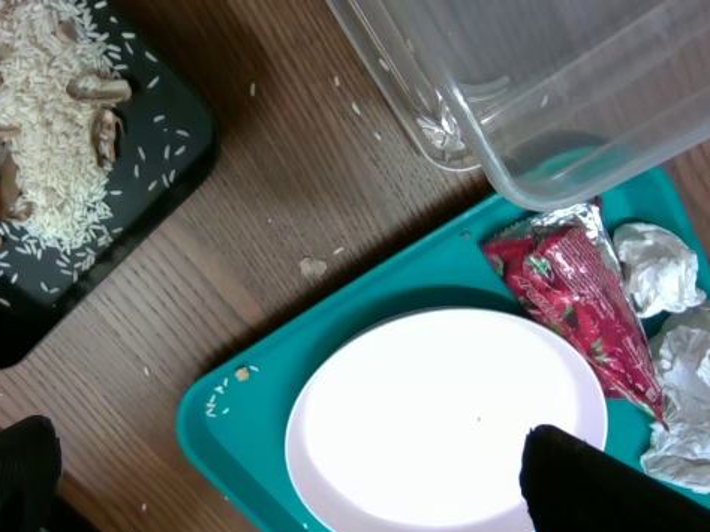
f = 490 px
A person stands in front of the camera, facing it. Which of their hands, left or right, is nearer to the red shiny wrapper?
left
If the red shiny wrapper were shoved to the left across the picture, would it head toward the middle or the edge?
the middle
